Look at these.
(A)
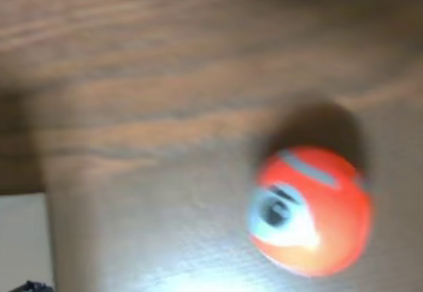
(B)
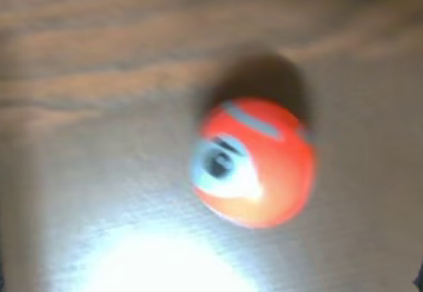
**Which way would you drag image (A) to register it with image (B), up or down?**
up

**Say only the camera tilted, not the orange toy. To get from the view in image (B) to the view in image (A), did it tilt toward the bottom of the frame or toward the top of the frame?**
toward the top of the frame

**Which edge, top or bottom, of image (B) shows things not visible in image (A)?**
bottom

